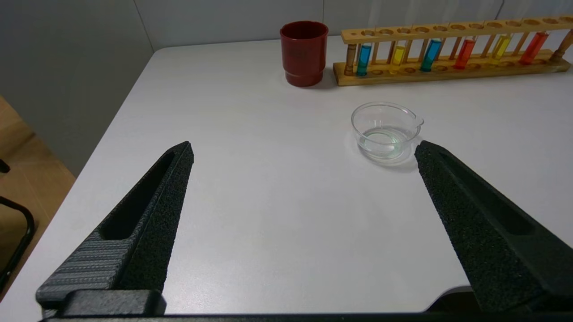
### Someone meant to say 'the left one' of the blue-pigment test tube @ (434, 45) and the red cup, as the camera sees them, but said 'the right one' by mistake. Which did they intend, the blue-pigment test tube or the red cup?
the red cup

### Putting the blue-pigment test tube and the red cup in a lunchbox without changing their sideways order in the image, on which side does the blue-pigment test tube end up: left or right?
right

